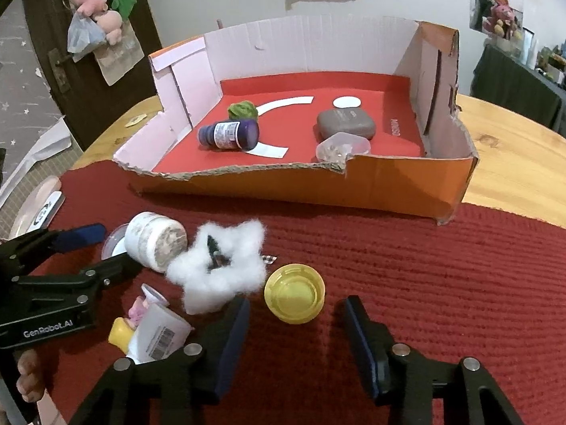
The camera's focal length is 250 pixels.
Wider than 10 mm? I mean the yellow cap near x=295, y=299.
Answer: yes
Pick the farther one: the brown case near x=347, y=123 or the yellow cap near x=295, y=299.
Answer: the brown case
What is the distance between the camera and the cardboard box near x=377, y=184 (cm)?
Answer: 12.0 cm
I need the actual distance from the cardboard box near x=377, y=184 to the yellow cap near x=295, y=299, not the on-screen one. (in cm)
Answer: 7.3 cm
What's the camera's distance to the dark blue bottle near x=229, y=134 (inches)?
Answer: 7.7 in
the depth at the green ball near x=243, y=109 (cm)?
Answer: 20.9 cm
